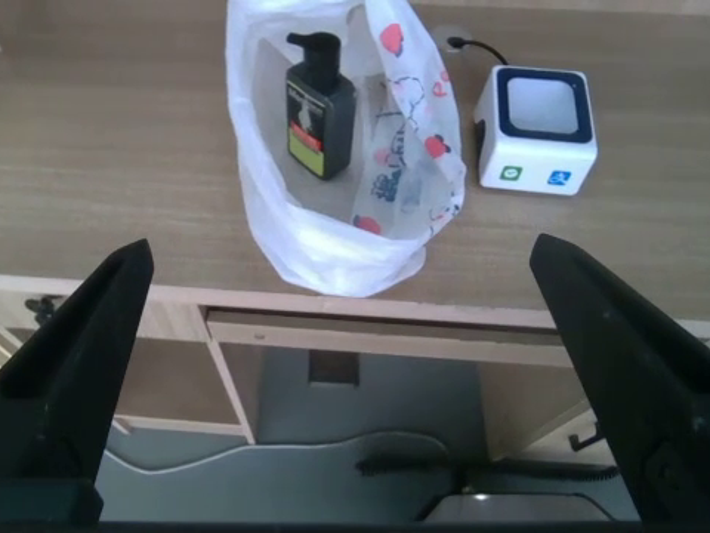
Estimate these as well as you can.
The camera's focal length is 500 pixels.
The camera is 369 mm above the countertop.
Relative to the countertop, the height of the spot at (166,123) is 0 mm.
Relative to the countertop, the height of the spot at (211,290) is 0 mm.
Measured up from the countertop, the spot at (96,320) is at 283 mm.
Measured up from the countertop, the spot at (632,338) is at 286 mm.
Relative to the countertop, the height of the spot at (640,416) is 281 mm.
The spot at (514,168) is 31 mm above the countertop.
